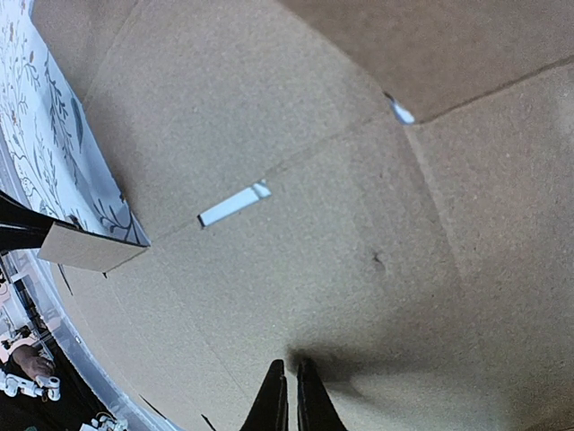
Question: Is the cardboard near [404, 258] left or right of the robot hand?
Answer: Right

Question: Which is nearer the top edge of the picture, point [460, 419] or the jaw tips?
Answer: The jaw tips

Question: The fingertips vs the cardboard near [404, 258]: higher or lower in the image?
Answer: Lower

